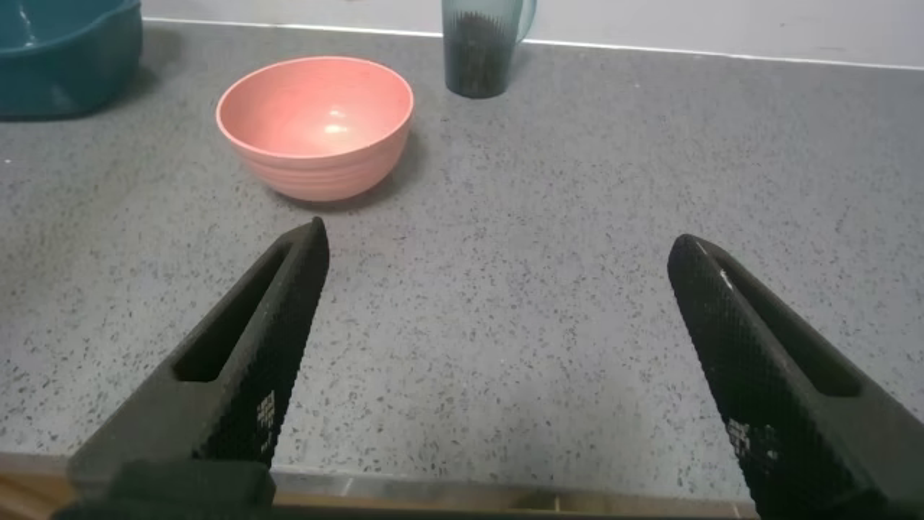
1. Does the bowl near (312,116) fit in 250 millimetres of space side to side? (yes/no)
yes
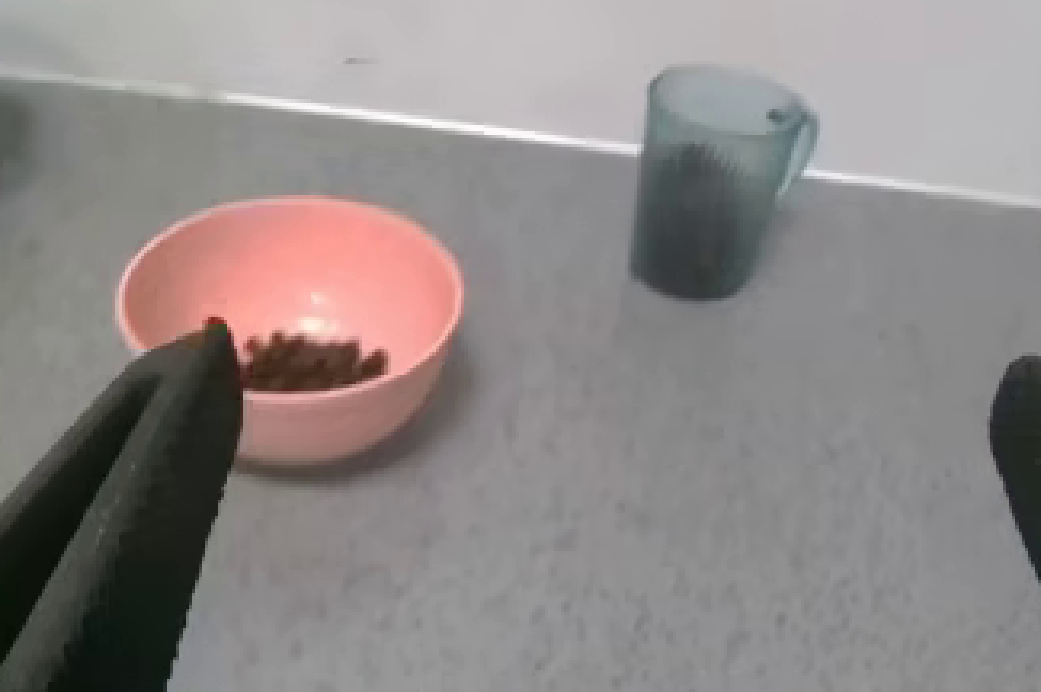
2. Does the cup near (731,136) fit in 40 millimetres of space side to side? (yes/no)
no
